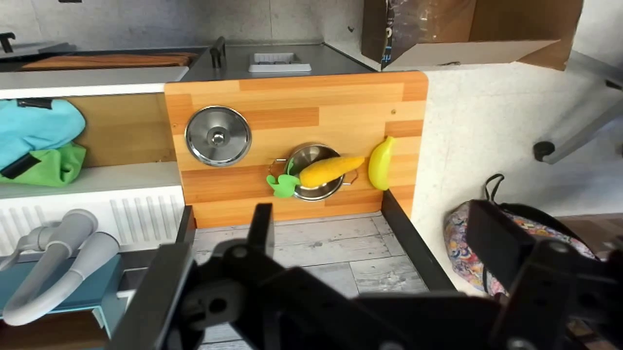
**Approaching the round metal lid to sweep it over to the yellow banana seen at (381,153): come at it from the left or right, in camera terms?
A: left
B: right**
A

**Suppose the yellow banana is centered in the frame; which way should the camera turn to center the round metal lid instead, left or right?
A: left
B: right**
A

